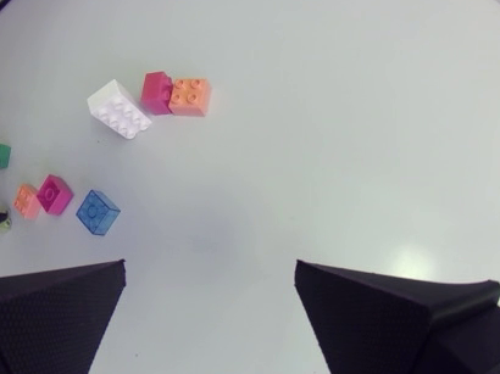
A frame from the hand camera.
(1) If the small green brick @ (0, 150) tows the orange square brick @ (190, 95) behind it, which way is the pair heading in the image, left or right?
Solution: Left.
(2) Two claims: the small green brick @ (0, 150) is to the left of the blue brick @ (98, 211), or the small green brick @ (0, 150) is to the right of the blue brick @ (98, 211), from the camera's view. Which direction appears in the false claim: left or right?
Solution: Right.
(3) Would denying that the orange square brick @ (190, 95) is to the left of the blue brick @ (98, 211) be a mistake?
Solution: No.
